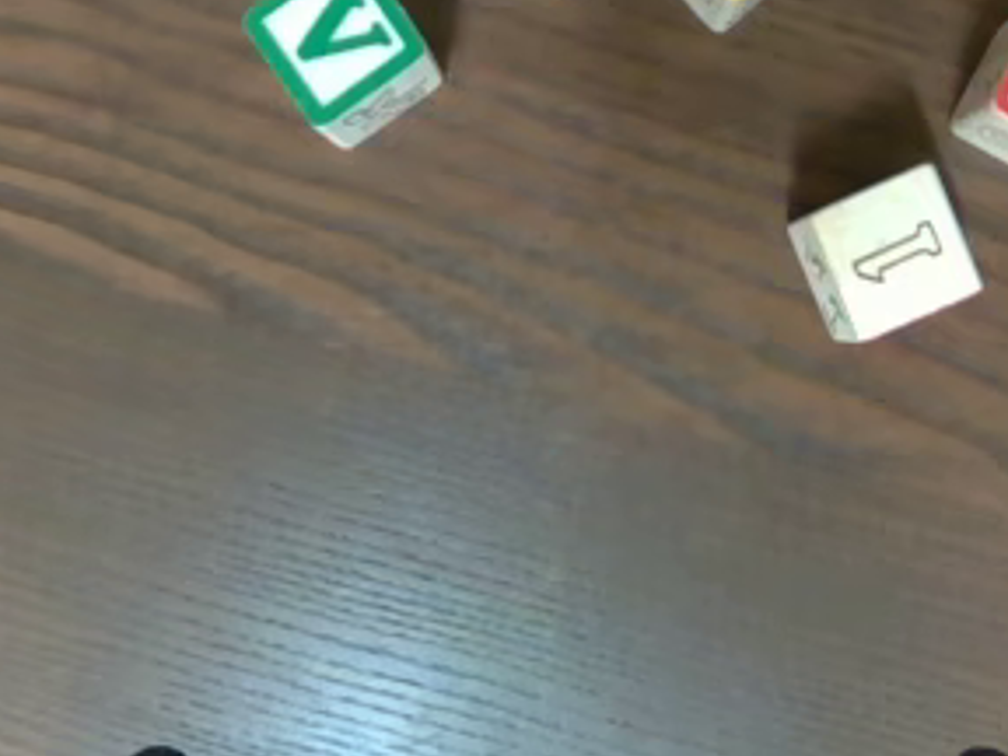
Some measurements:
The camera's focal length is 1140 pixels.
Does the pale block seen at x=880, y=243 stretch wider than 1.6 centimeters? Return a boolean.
true
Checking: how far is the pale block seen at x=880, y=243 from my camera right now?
24.5 centimeters
